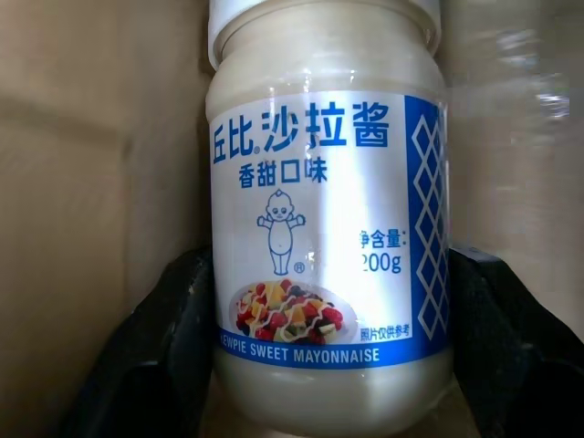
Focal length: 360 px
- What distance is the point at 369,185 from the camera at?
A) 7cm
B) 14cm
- A
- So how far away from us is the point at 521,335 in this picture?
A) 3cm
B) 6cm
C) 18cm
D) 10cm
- B
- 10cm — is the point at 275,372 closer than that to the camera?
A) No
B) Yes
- B
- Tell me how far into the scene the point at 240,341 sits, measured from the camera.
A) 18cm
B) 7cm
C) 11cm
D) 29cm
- B
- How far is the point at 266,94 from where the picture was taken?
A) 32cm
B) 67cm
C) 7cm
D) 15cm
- C
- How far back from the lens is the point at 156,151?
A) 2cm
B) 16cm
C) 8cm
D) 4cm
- C
